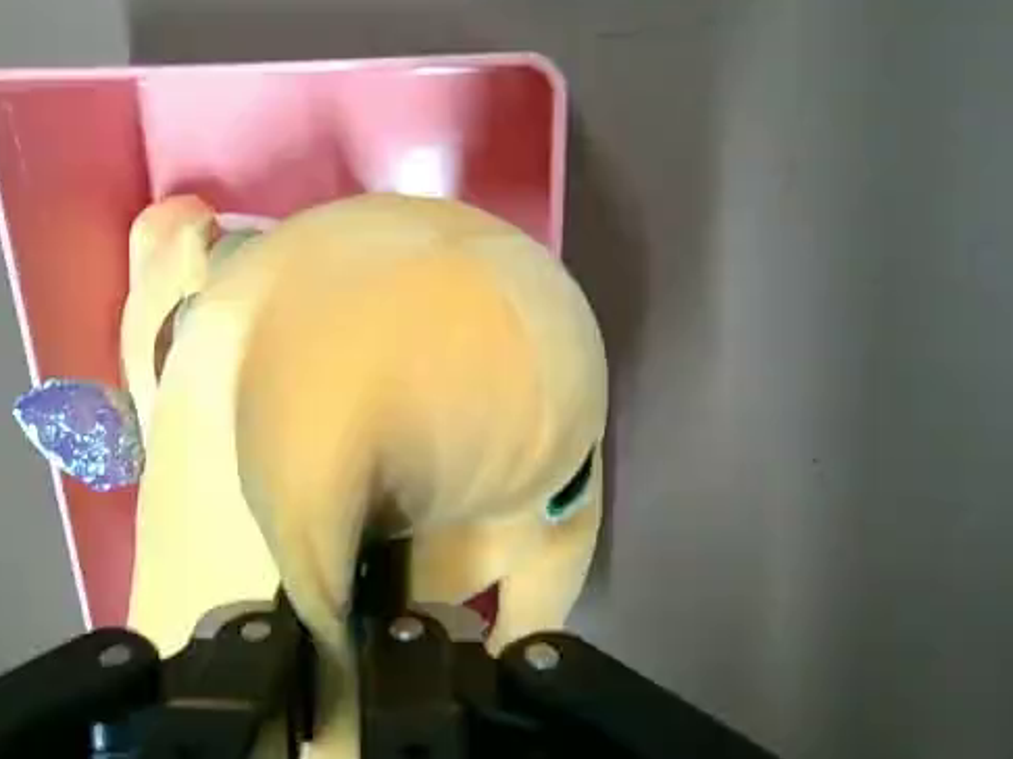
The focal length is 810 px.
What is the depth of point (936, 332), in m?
0.37
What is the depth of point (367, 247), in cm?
15.2
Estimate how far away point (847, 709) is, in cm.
44.3
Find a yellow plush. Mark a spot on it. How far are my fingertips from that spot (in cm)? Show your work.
Where the fingertips would meet: pixel (356, 565), depth ≈ 15.6 cm
Yellow plush: pixel (380, 370), depth ≈ 13.2 cm
Ahead = object depth − fingertip depth = 13.2 − 15.6 = -2.4 cm
Right of the fingertips ≈ 0.5 cm
Down from the fingertips ≈ -4.0 cm
Total distance = √(ahead² + right² + down²) = √((-2.4)² + 0.5² + (-4.0)²) = 4.7 cm
